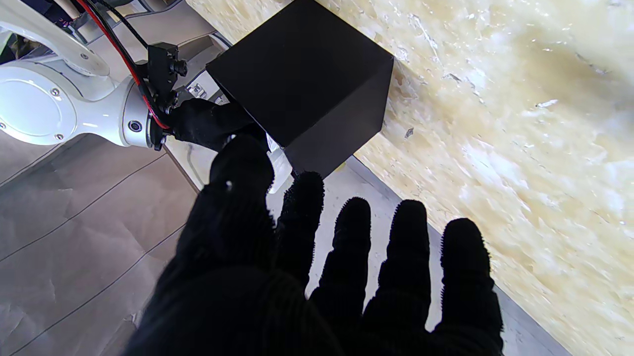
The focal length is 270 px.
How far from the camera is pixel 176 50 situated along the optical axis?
0.280m

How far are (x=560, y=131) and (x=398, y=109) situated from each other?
0.168 m

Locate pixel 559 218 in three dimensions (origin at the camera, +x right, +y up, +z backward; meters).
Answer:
(0.224, -0.033, -0.244)

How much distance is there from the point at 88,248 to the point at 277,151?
0.601m

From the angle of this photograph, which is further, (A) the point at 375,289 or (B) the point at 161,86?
(A) the point at 375,289

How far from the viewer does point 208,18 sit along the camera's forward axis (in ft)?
2.532

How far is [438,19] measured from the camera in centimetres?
20.4

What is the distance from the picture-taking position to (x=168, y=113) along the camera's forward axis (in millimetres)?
293

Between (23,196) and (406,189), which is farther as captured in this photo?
(23,196)

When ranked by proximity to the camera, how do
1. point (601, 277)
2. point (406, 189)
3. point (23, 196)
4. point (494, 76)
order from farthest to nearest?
point (23, 196) > point (406, 189) > point (601, 277) > point (494, 76)

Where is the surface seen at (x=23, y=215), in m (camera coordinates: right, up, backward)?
(-0.732, -0.083, -0.668)

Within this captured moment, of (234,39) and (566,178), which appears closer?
(566,178)

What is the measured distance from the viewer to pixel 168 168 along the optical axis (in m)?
0.694

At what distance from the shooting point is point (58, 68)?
0.797ft

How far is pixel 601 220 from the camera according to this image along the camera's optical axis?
209 millimetres

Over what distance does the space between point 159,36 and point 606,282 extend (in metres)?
1.129

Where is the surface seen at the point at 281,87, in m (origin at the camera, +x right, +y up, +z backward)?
(-0.033, 0.097, -0.277)

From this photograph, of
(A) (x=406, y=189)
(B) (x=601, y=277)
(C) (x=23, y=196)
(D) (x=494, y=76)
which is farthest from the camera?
(C) (x=23, y=196)

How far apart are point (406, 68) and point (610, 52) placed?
15.4 centimetres

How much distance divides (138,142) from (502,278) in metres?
0.549

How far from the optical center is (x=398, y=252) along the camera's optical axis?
131mm

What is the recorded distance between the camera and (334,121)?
28.2cm

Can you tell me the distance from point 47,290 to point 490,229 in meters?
0.835
